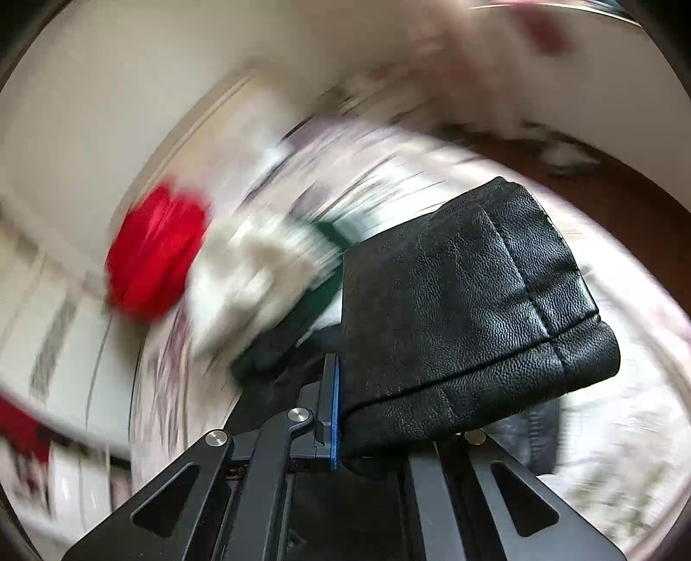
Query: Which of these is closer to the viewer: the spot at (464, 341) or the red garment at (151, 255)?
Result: spot at (464, 341)
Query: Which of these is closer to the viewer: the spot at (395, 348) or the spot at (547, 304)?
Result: spot at (547, 304)
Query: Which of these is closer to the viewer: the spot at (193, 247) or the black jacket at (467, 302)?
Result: black jacket at (467, 302)
